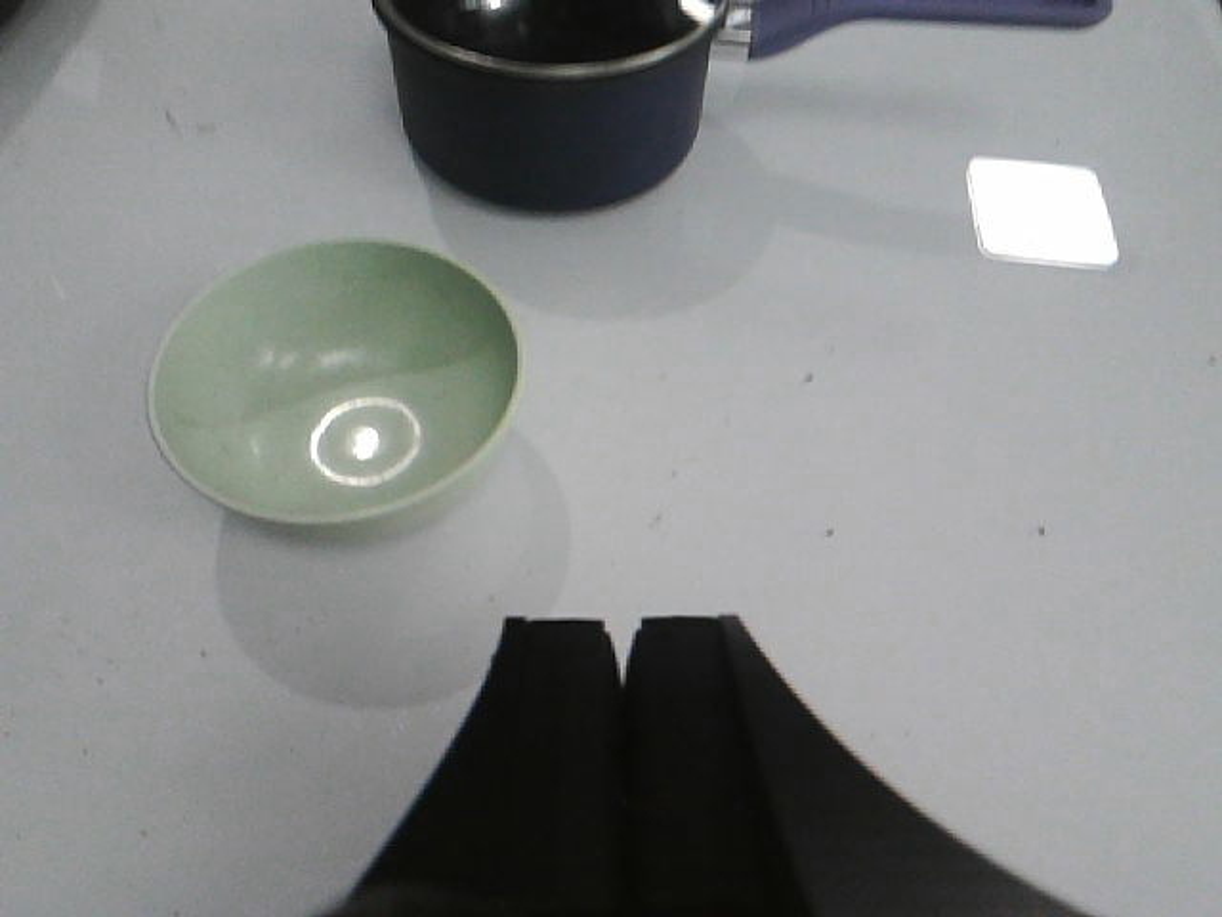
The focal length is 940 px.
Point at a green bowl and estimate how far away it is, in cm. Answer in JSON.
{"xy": [337, 383], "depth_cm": 41.8}
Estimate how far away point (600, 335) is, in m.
0.440
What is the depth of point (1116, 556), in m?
0.388
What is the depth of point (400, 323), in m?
0.419
